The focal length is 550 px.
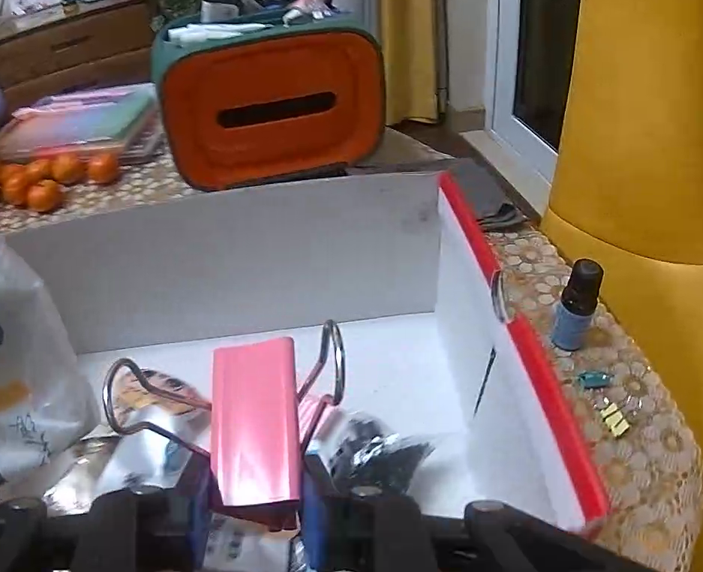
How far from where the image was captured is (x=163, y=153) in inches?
22.84

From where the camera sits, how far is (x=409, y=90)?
5.216ft

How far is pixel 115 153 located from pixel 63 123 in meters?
0.09

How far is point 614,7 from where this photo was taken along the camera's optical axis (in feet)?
1.16

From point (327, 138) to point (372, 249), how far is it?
18.1 centimetres

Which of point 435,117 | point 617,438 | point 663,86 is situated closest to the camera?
point 617,438

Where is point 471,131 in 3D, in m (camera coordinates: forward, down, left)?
(1.666, -0.475, -0.380)

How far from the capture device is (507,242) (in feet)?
1.45

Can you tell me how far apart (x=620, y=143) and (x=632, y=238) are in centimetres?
7.4

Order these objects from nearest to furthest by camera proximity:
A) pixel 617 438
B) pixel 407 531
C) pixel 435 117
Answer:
pixel 407 531 < pixel 617 438 < pixel 435 117

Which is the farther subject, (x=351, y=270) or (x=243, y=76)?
(x=243, y=76)

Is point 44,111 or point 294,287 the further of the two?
point 44,111

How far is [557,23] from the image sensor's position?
145.5 cm

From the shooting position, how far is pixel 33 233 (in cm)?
28.9

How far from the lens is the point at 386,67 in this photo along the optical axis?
5.027 ft

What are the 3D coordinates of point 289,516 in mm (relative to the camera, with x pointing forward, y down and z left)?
(130, 57, 14)

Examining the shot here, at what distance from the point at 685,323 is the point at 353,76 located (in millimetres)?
331

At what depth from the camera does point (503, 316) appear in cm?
24.0

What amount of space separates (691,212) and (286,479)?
38.7 centimetres

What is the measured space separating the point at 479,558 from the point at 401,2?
1576 mm

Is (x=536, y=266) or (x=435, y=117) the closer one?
(x=536, y=266)

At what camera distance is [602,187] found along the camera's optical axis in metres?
0.42

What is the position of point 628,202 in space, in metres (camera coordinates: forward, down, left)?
(0.402, -0.069, -0.220)
